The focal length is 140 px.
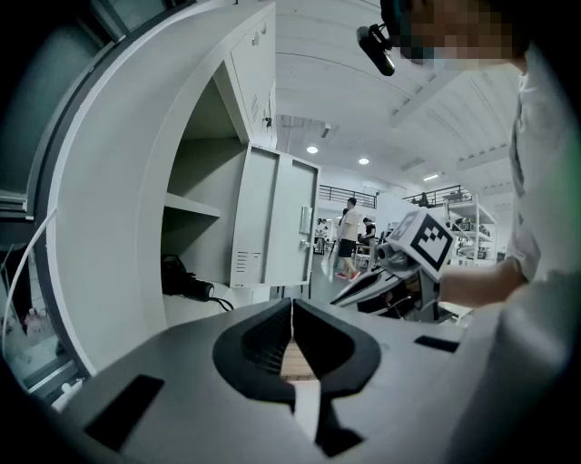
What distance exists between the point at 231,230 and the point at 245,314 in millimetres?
326

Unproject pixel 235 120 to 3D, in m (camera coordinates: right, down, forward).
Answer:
(-0.129, -0.259, 0.252)

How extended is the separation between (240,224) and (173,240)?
0.236m

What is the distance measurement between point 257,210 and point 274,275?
0.205 meters

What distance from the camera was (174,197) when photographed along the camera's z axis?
17.7 cm

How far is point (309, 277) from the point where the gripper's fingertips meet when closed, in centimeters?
37.0

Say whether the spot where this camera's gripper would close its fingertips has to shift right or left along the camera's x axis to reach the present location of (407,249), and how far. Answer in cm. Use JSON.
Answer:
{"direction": "right", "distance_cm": 12.1}

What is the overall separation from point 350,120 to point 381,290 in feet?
7.524

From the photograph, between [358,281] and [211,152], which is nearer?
[358,281]

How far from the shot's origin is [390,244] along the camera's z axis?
0.166 metres

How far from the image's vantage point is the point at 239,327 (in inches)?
2.38

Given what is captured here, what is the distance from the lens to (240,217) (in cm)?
36.0

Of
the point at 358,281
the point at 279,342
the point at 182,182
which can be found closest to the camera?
the point at 279,342

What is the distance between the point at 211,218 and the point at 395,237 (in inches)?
16.77

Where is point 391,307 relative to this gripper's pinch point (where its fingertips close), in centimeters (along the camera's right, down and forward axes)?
(12.4, 4.7, 3.2)

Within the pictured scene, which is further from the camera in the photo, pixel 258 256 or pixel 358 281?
pixel 258 256

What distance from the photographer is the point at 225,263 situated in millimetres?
368

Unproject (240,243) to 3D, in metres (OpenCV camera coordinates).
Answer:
(-0.144, 0.034, 0.371)

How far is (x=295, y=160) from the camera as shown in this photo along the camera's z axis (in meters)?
0.419

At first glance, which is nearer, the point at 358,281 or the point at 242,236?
the point at 358,281

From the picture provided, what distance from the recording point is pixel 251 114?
29.7 cm

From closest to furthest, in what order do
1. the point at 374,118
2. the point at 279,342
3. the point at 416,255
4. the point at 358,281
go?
the point at 279,342 < the point at 416,255 < the point at 358,281 < the point at 374,118

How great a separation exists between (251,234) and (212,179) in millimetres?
204

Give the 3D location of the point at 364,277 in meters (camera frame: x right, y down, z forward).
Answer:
(0.115, 0.073, 0.194)

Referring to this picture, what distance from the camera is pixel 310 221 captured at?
459 millimetres

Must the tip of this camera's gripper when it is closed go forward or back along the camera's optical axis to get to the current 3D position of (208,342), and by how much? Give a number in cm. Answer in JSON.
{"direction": "back", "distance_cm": 6.3}

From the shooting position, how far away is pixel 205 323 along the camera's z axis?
62 millimetres
